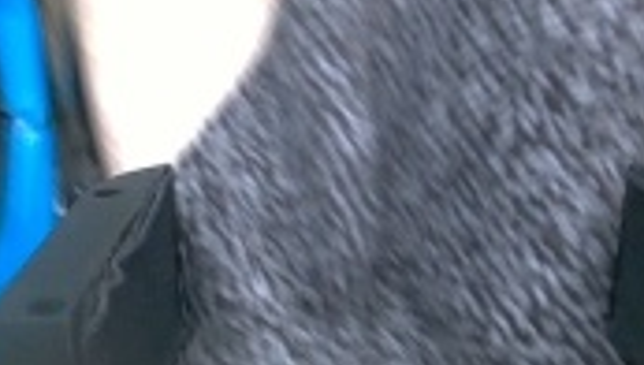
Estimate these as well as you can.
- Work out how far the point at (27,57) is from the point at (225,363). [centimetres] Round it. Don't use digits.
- Seven centimetres.
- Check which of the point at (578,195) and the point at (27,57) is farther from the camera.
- The point at (27,57).
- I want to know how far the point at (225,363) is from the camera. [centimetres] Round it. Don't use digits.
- Ten centimetres.
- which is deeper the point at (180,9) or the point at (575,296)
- The point at (180,9).
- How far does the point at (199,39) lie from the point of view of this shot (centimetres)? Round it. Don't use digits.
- Seventeen centimetres.
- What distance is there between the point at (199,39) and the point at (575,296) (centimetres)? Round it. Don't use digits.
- Ten centimetres.
